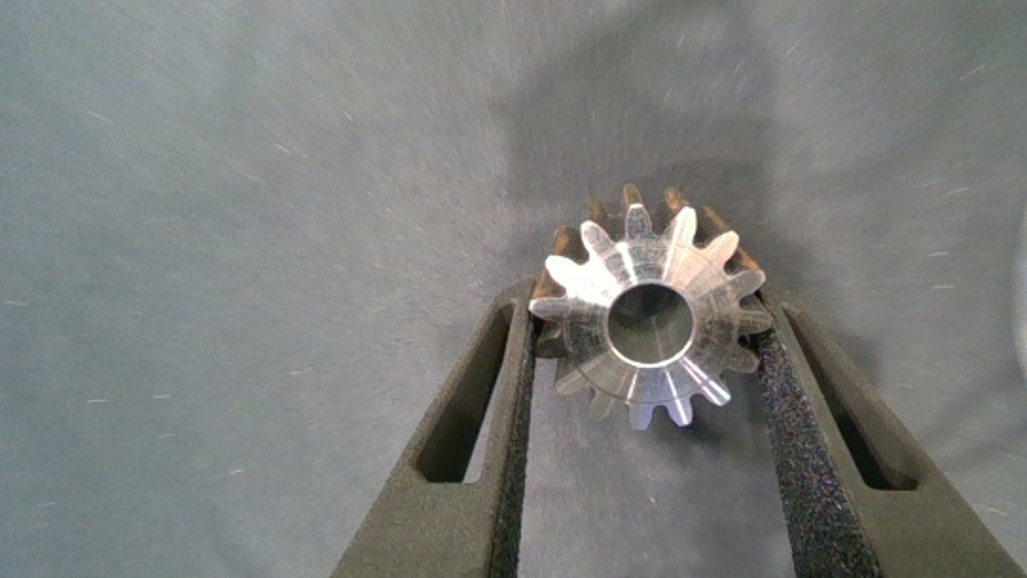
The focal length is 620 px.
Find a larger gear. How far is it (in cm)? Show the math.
Location: (652, 319)
Edge pixels: (573, 393), (733, 234)
Apparent size = √((733 − 573)² + (393 − 234)²) = 226 px
True size ≈ 4.2 cm
Distance from the camera = focal length × true size / apparent size = 620 × 4.2 / 226 = 11.5 cm
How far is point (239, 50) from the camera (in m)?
0.133
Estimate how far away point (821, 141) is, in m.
0.135
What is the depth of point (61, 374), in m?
0.159
